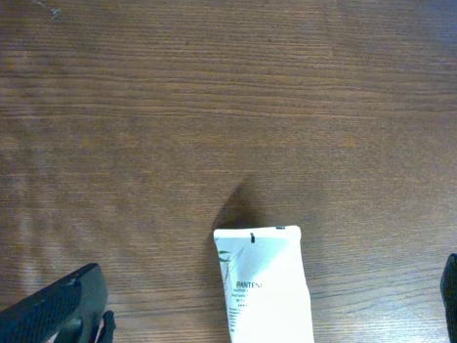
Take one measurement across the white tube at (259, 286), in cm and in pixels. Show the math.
True size ≈ 6.1 cm
Edges: (224, 292), (304, 280)
Apparent size = √((304 - 224)² + (292 - 280)²) = 81 px
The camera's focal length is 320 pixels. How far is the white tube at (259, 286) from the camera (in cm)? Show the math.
Depth = focal length × true size / apparent size = 320 × 6.1 / 81 = 24.1 cm
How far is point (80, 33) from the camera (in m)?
0.25
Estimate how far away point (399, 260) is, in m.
0.28
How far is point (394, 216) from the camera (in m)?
0.28
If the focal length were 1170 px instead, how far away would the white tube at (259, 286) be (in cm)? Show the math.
Depth = focal length × true size / apparent size = 1170 × 6.1 / 81 = 88.1 cm
